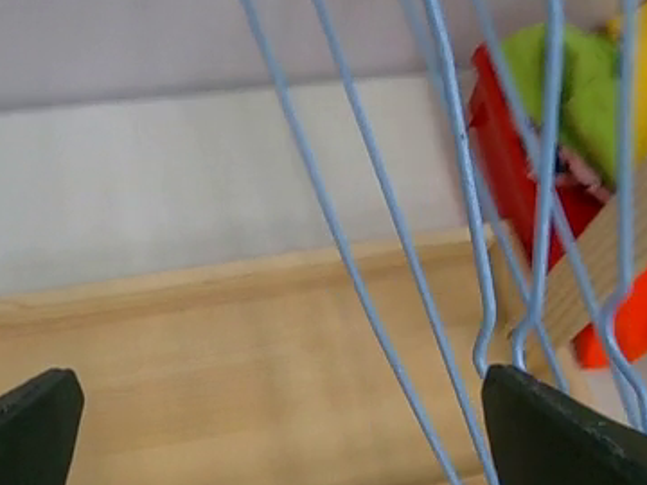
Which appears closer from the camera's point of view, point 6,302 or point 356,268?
point 6,302

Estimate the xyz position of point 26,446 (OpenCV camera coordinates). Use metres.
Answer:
(-0.051, 0.035, 0.114)

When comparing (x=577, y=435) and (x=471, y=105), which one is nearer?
(x=577, y=435)

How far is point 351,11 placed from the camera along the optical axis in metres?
0.75

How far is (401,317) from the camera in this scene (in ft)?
2.15

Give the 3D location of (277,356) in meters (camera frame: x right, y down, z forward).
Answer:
(-0.041, 0.101, 0.615)

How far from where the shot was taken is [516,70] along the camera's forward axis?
0.74 meters

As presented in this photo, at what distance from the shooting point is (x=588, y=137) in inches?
28.39

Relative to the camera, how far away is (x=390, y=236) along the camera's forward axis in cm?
71.4

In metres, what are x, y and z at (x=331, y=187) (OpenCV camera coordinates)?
(0.007, -0.057, 0.735)

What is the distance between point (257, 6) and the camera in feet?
2.32

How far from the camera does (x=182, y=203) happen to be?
695 mm

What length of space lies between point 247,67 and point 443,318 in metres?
0.34

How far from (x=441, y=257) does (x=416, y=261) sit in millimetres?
31

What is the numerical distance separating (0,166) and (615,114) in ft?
2.00

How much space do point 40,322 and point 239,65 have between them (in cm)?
35.1

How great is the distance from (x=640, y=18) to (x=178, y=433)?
67.2cm

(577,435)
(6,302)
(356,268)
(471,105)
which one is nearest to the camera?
(577,435)

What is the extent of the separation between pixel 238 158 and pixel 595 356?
39.9 centimetres

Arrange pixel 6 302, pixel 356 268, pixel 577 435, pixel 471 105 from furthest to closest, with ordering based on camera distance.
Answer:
pixel 471 105 → pixel 356 268 → pixel 6 302 → pixel 577 435

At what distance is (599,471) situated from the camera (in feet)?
0.31

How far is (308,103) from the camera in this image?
790 mm
